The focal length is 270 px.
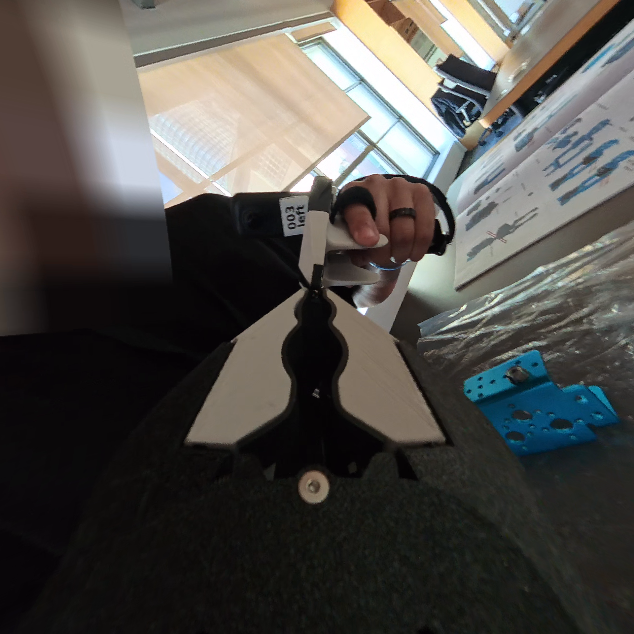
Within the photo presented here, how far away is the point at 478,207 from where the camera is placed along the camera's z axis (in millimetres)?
390

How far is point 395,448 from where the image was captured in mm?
62

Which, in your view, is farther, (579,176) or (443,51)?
(443,51)

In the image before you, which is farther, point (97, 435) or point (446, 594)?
point (97, 435)

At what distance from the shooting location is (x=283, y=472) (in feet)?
0.838

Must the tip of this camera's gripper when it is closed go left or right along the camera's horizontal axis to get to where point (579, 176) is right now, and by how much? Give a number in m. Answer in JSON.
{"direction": "right", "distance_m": 0.249}

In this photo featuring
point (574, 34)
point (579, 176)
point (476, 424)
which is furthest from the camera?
point (574, 34)

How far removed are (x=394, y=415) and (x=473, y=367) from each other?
0.171 metres

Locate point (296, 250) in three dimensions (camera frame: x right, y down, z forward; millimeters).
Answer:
(-32, -101, 401)

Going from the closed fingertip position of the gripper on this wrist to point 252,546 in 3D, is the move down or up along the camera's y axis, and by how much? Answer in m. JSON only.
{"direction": "down", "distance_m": 0.053}

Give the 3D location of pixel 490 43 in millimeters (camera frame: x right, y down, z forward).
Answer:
(2604, -4109, 4000)

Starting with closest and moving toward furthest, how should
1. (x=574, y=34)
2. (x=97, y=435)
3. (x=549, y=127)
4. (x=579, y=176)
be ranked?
(x=97, y=435)
(x=579, y=176)
(x=549, y=127)
(x=574, y=34)

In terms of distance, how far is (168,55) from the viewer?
6.827ft

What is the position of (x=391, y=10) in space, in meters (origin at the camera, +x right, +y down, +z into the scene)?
(1.058, -4.359, 3.778)

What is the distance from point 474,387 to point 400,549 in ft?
0.431

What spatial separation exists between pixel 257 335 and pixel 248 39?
3820mm

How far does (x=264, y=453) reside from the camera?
7.0 centimetres

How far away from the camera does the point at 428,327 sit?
0.298 meters

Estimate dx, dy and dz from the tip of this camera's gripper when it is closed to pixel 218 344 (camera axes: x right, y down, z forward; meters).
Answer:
(-0.107, 0.045, 0.138)

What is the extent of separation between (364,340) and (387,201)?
0.168 metres

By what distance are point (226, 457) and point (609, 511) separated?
14.7 centimetres

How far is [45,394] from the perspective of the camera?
21.3cm

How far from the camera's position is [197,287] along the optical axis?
306 millimetres

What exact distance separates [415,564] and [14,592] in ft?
0.910

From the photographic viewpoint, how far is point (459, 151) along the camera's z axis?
12.995 ft

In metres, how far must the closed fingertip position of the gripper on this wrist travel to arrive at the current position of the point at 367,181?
0.134
